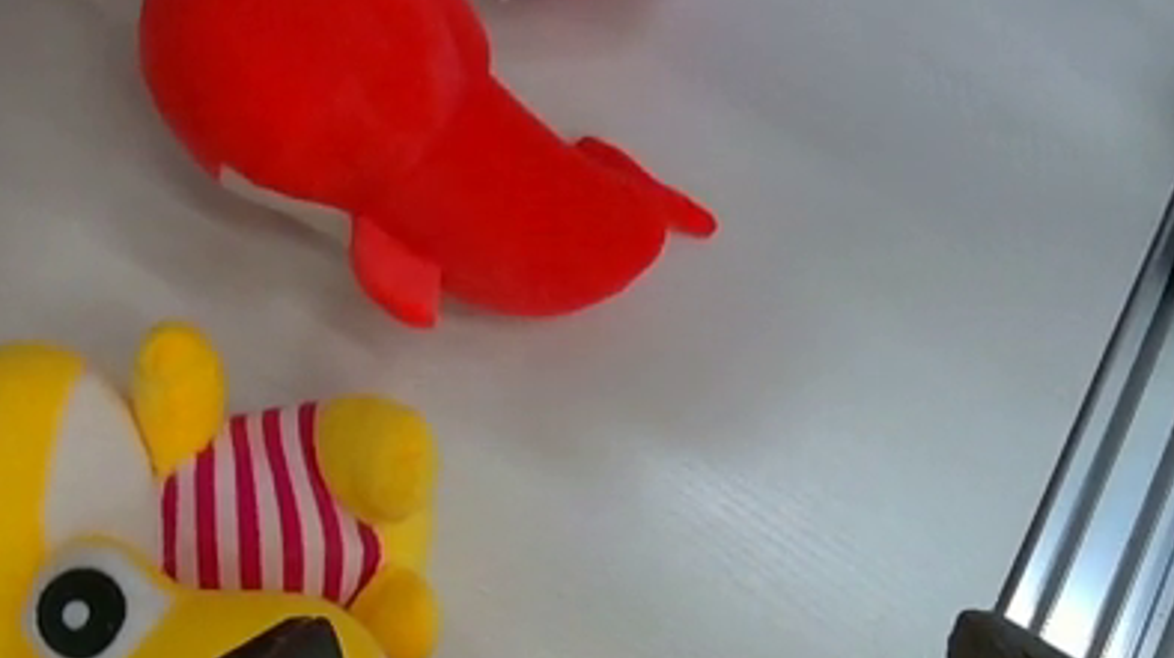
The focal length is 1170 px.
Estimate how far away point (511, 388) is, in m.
0.45
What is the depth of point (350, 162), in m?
0.37
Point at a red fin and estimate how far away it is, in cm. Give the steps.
Location: (388, 269)
Edges: (352, 247), (436, 305)
Span in the image = √((436 − 352)² + (305 − 247)²) = 102 px
Actual span ≈ 3.3 cm
Distance from the camera = focal length × actual span / span in the image = 1170 × 3.3 / 102 = 37.9 cm
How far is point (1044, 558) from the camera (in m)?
0.50
